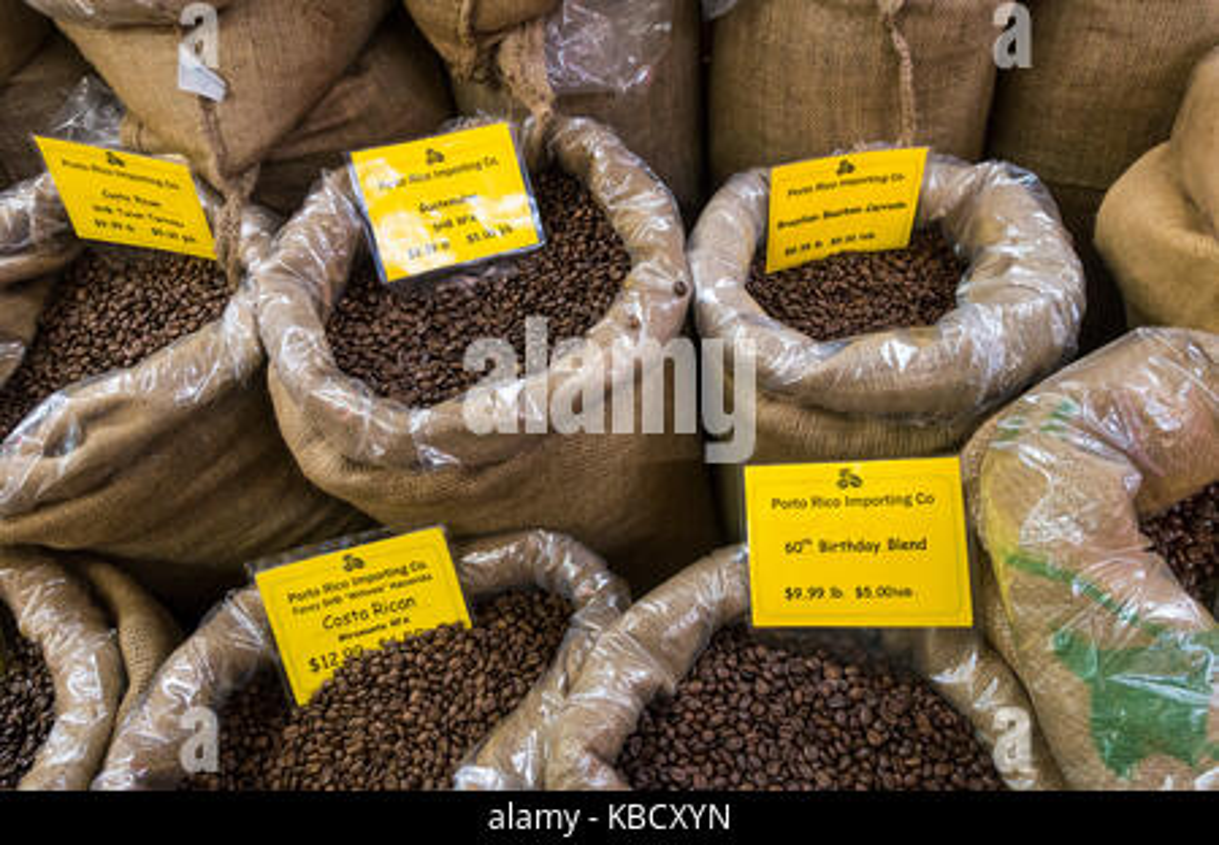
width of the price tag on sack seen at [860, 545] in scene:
15.8cm
